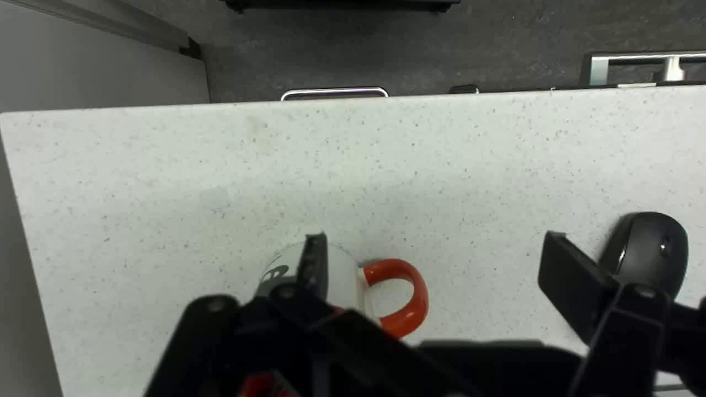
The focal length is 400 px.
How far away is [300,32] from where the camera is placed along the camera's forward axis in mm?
1076

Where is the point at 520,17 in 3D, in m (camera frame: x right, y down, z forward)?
(0.456, -0.502, 1.113)

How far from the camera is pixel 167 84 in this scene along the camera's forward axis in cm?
82.5

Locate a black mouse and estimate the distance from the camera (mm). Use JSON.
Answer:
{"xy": [647, 250], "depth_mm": 311}

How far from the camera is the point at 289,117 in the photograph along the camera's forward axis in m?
0.28

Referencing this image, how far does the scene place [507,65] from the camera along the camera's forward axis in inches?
44.87

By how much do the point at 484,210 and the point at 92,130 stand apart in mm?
284

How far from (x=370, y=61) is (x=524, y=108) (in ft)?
2.86

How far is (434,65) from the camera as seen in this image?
112.2cm

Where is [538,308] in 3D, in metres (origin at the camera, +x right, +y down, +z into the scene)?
(0.153, 0.090, 0.338)

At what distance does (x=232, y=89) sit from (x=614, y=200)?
0.99 meters

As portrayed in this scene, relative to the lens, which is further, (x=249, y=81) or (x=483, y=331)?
(x=249, y=81)

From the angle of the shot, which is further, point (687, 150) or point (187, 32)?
point (187, 32)

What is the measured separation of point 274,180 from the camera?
29.1cm

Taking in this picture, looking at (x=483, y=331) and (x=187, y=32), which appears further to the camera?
(x=187, y=32)

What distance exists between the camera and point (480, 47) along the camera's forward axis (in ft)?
3.68

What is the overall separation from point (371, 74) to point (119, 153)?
36.16 inches

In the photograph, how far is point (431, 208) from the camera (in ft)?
1.01
